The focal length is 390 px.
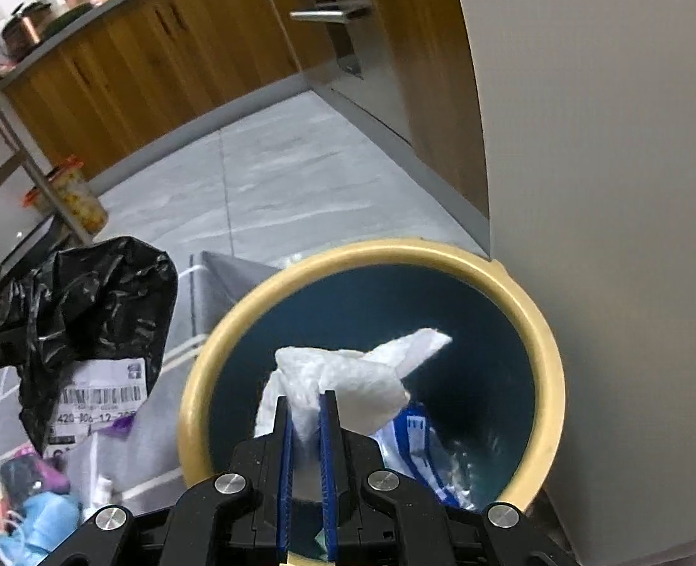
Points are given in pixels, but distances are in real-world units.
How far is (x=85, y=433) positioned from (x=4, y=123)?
3.275 ft

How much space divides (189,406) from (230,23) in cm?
161.1

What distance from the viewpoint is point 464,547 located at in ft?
0.211

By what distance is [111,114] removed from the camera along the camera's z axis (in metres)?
1.349

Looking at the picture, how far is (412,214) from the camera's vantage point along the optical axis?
2.539 ft

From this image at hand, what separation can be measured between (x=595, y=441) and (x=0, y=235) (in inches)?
59.70

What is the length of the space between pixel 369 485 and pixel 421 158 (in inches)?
28.28

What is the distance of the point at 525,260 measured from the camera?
278mm

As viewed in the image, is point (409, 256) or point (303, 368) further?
point (409, 256)

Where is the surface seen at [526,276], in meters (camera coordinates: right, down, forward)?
(0.142, -0.007, 0.284)

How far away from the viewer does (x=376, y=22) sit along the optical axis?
0.566 metres

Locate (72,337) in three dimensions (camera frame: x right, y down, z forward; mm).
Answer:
(-149, 27, 171)

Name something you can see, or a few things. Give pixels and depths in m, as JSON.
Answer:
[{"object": "round yellow-rimmed teal bin", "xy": [547, 337], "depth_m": 0.218}]

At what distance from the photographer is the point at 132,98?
1.345 meters

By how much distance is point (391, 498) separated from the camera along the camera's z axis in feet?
0.234

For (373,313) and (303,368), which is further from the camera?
(373,313)

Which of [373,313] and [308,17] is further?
[308,17]

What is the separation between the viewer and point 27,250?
0.763 m
